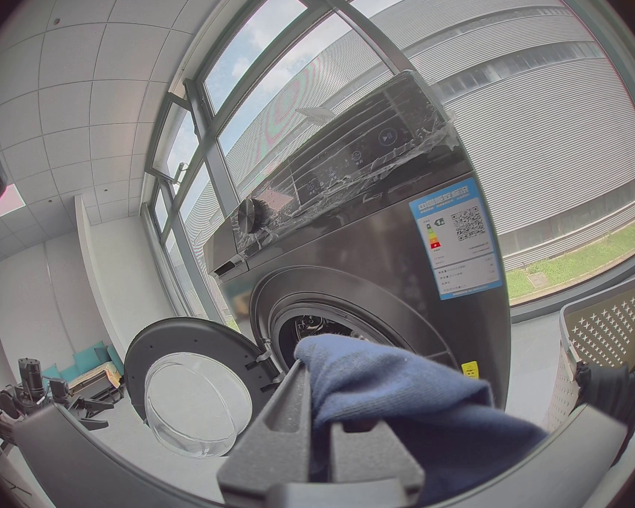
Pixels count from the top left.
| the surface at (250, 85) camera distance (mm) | 1105 |
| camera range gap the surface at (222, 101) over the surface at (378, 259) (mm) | 1129 |
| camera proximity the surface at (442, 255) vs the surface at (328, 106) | surface at (442, 255) |
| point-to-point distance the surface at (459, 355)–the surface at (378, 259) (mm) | 160 |
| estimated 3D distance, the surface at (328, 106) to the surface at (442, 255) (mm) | 1114 |
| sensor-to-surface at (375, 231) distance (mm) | 205 |
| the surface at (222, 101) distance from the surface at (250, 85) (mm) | 449 |
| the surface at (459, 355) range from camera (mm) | 183 |
